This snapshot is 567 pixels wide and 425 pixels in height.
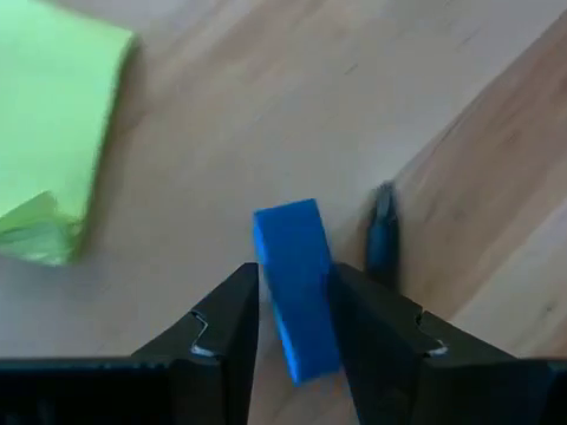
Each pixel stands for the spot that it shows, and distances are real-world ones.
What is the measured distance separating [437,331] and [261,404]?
0.067 m

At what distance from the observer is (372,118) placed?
12.5 centimetres

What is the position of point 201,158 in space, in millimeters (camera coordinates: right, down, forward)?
(-26, -17, 118)

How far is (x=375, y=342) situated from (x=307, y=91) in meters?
0.081

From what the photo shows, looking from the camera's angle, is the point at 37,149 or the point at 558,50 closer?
the point at 37,149

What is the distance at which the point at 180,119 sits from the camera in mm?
118

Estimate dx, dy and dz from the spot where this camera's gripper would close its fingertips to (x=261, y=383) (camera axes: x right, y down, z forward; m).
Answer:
(-0.012, 0.031, 0.004)

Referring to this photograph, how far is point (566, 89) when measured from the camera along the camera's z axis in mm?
133

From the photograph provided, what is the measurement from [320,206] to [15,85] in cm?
9.9

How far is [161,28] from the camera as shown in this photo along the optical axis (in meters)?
0.121

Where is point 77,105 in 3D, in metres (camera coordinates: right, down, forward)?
(-0.061, -0.032, 0.110)

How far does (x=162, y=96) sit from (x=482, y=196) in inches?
4.23

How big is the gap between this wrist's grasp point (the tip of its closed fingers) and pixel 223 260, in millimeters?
25

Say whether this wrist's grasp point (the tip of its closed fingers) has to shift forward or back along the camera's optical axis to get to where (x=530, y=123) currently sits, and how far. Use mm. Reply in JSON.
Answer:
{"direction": "forward", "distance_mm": 21}

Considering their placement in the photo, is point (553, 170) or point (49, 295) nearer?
point (49, 295)

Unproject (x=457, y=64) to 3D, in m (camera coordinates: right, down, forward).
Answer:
(0.058, -0.049, 0.130)

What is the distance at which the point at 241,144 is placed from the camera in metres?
0.120

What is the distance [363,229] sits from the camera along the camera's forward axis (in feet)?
0.398

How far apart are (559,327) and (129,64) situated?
0.160 m

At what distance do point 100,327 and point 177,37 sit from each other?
9.3 centimetres

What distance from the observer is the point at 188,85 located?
0.120 metres

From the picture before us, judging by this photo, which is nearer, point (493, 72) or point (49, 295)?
point (49, 295)

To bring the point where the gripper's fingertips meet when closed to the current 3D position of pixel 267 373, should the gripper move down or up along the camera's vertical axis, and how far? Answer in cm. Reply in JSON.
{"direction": "down", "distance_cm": 2.8}

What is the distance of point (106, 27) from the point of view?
0.374 ft

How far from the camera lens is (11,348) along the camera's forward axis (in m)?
0.107
